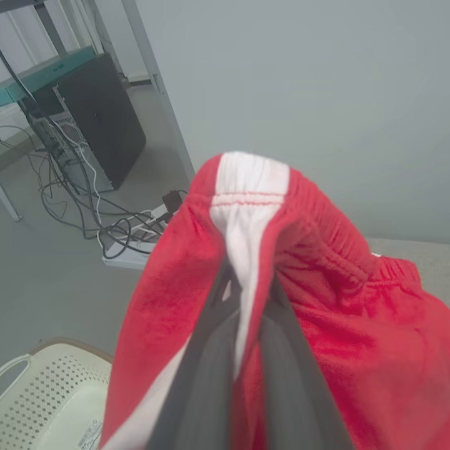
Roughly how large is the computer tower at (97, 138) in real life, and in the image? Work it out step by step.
Actual size ≈ 45.1 cm
Opposite edges: (62, 76), (121, 182)
Size in pixels = √((121 - 62)² + (182 - 76)²) = 121 px
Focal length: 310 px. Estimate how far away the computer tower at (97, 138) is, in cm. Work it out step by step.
Distance from the camera = focal length × actual size / size in pixels = 310 × 45.1 / 121 = 115.5 cm
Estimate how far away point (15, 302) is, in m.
0.921
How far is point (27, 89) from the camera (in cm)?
89.8
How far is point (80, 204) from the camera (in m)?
1.265
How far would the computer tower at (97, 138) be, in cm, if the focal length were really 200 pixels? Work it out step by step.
Distance from the camera = focal length × actual size / size in pixels = 200 × 45.1 / 121 = 74.5 cm
